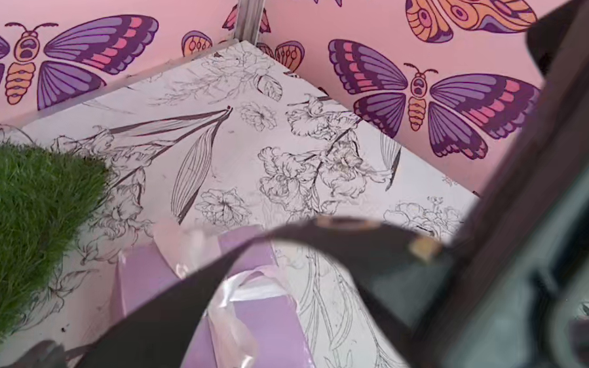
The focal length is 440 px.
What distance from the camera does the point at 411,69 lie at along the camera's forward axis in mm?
663

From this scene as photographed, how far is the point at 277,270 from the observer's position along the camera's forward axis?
376mm

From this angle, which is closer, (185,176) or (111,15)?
(185,176)

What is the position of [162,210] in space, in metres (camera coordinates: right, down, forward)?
(-0.147, 0.024, 0.495)

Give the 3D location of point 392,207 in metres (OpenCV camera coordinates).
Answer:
(0.126, 0.024, 0.586)

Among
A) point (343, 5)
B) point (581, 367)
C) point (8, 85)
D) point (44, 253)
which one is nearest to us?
point (581, 367)

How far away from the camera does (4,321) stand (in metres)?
0.368

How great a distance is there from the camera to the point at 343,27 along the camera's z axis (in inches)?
27.66

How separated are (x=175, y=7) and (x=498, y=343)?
695mm

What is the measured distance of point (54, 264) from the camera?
421mm

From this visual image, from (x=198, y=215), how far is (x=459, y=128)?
40.3cm

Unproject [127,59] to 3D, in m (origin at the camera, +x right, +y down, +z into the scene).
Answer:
(-0.250, -0.175, 0.634)

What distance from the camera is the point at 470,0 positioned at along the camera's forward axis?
566mm

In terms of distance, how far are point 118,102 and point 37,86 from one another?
0.099 meters

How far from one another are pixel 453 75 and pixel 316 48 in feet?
0.802

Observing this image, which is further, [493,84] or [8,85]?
[493,84]

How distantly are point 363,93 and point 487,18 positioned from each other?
9.04 inches

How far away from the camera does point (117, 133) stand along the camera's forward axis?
21.79 inches

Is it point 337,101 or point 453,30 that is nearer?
point 453,30

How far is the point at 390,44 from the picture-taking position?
665mm

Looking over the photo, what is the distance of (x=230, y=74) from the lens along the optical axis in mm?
704

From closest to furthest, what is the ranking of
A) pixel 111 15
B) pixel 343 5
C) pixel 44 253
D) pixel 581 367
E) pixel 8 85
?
pixel 581 367, pixel 44 253, pixel 8 85, pixel 111 15, pixel 343 5

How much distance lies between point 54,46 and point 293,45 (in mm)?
399
